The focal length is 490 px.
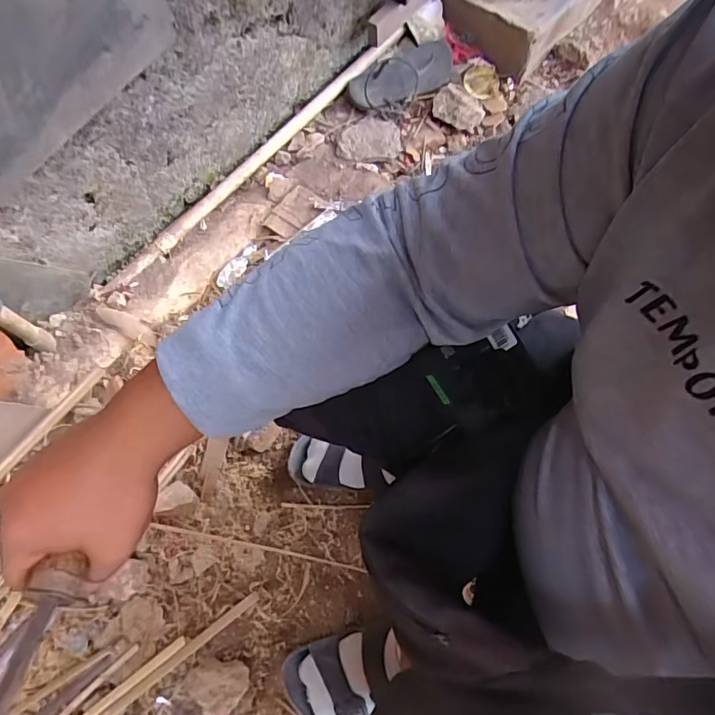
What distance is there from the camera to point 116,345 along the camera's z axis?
819mm

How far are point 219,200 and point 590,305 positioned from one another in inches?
31.25

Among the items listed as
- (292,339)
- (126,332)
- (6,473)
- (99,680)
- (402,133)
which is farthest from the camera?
(402,133)

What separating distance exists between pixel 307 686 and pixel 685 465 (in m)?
0.600

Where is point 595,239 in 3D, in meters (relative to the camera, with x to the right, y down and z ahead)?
(0.127, -0.063, 0.261)

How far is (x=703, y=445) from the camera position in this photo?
0.224 meters

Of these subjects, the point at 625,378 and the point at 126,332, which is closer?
the point at 625,378

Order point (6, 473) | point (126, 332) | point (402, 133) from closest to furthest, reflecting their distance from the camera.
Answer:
point (6, 473) → point (126, 332) → point (402, 133)

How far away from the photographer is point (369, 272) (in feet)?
1.033

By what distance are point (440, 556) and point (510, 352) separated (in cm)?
16.9

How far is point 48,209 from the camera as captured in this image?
27.55 inches

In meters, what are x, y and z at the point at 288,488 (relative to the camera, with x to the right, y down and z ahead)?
(-0.108, 0.206, 0.765)

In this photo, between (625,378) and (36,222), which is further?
(36,222)

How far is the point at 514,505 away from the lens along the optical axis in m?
0.370

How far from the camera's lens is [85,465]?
30.7 cm

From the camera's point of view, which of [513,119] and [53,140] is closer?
[53,140]

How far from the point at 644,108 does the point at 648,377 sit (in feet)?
0.417

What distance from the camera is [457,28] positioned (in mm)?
1104

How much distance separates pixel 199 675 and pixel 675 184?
73.8cm

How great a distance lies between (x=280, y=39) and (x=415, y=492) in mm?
868

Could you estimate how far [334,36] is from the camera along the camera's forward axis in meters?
0.994

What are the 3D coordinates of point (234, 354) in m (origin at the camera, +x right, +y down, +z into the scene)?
(-0.078, -0.002, 0.311)

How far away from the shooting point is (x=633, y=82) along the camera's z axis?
22.9 cm
